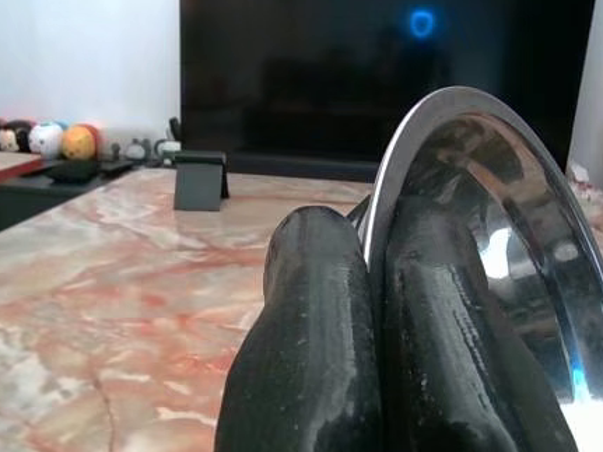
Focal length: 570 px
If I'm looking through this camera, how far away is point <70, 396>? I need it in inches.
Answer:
approximately 15 in
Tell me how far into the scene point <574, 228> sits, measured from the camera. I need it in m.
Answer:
approximately 0.18 m
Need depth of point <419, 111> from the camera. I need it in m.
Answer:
approximately 0.12 m
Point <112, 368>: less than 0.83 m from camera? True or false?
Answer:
true
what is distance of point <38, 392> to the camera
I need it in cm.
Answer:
approximately 38 cm
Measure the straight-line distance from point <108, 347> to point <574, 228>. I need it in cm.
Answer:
approximately 35 cm
